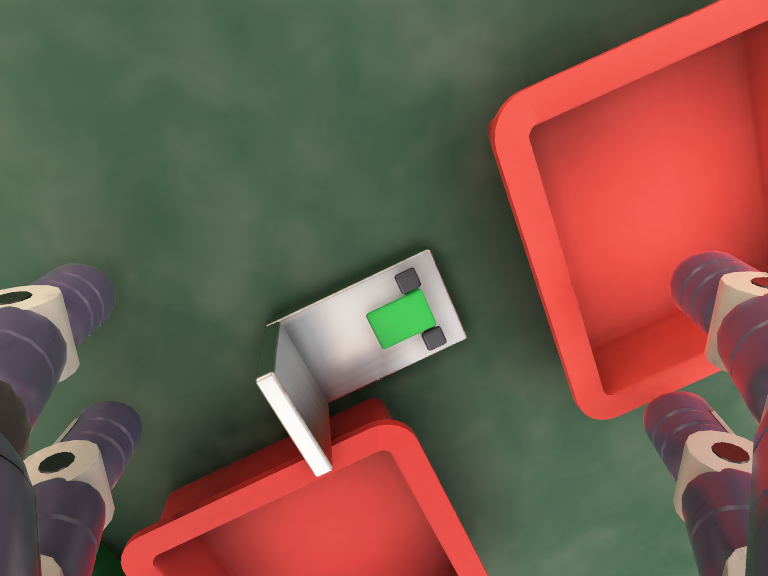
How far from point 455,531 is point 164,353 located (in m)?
0.16

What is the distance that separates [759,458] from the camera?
91 mm

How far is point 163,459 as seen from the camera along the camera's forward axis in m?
0.25

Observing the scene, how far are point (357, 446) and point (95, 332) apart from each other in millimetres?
126

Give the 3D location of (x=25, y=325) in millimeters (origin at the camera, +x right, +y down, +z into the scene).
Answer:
(-96, 10, 136)

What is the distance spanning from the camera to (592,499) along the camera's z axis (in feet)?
0.98

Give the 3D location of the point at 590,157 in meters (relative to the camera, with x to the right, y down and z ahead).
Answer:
(0.092, -0.058, 0.227)

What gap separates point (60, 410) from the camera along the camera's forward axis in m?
0.23

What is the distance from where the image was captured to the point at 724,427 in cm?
18.4

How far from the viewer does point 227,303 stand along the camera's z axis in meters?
0.23

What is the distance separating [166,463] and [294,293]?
10.9 centimetres

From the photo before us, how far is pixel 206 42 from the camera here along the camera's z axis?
193 millimetres

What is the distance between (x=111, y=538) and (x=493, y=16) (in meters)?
0.31

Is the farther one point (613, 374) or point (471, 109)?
point (613, 374)

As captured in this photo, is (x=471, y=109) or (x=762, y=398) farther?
(x=471, y=109)

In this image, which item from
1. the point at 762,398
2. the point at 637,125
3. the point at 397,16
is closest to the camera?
the point at 762,398

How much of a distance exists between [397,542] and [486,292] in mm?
153

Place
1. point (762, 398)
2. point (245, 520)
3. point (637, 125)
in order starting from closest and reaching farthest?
point (762, 398) → point (637, 125) → point (245, 520)

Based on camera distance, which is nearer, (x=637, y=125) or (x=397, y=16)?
(x=397, y=16)

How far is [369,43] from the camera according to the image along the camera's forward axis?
20.1cm

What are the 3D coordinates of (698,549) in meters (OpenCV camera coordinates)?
(0.090, 0.075, 0.145)

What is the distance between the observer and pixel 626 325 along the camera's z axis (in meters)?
0.26

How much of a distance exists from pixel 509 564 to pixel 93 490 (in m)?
0.24
